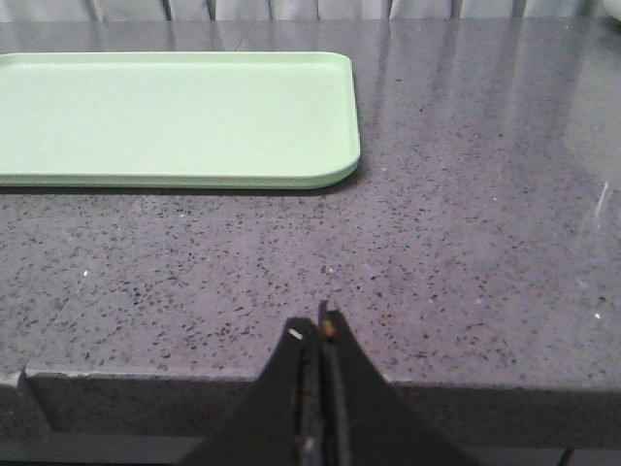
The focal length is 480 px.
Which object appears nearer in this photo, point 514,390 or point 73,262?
point 514,390

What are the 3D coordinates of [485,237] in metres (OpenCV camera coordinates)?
(0.091, 0.008, 0.245)

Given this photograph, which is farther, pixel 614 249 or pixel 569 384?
pixel 614 249

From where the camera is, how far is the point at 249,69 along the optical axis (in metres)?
0.486

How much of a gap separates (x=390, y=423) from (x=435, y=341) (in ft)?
0.412

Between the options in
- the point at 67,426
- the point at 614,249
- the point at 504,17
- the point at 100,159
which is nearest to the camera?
the point at 67,426

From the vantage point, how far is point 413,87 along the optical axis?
441 millimetres

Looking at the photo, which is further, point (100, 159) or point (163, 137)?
point (163, 137)

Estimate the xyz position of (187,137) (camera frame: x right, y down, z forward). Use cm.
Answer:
(-8.7, -6.1, 34.9)

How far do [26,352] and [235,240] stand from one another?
10.2 cm

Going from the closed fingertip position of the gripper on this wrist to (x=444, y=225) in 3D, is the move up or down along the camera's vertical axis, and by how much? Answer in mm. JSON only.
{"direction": "up", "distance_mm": 30}

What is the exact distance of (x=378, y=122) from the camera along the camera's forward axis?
14.73 inches

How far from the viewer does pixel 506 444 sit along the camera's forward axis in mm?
185

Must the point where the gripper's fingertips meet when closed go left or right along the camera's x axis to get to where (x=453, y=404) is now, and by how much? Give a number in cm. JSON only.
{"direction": "right", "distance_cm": 5.0}

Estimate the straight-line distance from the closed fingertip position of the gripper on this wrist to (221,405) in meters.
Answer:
0.083

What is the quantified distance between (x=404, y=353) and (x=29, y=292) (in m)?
0.167

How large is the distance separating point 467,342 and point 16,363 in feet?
0.570

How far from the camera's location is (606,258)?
22.9 cm

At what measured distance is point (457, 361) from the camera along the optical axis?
0.591 ft

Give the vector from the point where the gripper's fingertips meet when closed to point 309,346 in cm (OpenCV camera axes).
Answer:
(-0.3, -0.7, -2.0)

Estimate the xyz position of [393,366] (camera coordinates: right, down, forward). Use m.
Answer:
(0.032, 0.054, 0.179)

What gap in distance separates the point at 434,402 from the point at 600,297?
92mm

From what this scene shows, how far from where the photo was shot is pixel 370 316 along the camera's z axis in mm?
200

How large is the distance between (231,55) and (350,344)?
45.7 cm

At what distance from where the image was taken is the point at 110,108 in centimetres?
39.7

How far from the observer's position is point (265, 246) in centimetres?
24.3

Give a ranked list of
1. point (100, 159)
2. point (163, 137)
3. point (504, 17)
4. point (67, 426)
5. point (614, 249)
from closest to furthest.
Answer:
1. point (67, 426)
2. point (614, 249)
3. point (100, 159)
4. point (163, 137)
5. point (504, 17)
